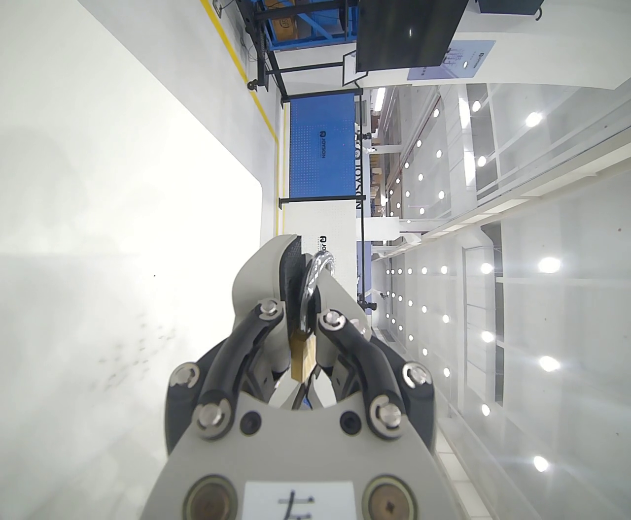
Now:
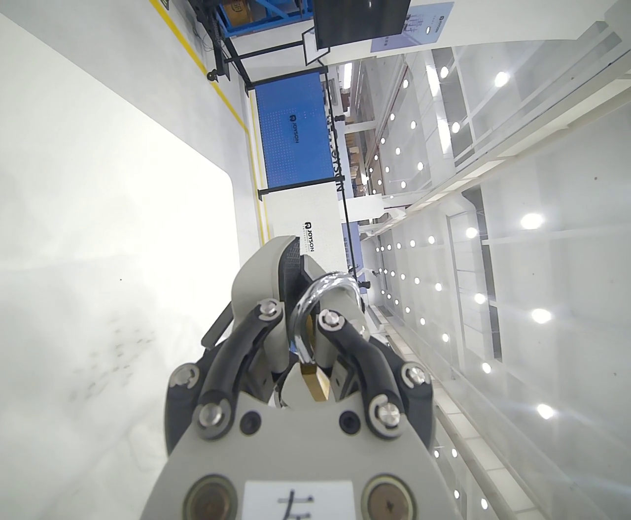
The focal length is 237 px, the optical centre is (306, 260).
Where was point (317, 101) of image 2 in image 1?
[348, 121]
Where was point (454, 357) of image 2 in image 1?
[453, 394]
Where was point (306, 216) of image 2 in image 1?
[322, 230]
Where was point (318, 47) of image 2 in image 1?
[357, 70]
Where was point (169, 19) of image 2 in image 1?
[220, 27]
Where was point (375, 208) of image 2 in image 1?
[391, 230]
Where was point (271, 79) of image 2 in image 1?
[307, 94]
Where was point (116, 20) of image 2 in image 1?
[171, 22]
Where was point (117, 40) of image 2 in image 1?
[169, 41]
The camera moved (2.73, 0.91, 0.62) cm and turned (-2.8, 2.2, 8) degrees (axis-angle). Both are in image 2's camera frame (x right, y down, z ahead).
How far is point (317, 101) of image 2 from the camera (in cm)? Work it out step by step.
Match in image 1: (348, 121)
Lens distortion: small
With the camera's turn undone = (348, 121) rotated by (2.8, -2.2, -8) degrees = (319, 102)
Shift in x = 319 - 317 = 2 px, too small to triangulate
Estimated depth ≈ 310.7 cm
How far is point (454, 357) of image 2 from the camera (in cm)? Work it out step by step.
Match in image 1: (453, 394)
Lens distortion: too large to triangulate
Estimated depth ≈ 644.9 cm
